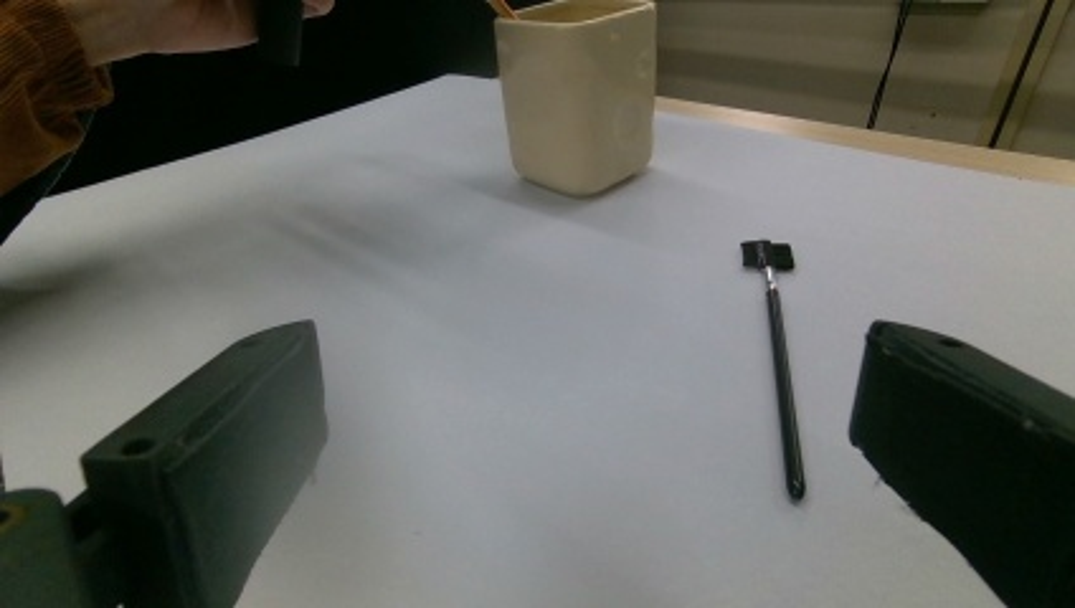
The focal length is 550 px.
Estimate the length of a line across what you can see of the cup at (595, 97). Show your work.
True size ~ 10.0 cm
Edges: (503, 97), (655, 97)
Apparent size = 655 - 503 = 152 px
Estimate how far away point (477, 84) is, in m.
0.645
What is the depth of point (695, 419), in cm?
21.1
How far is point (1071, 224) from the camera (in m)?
0.290
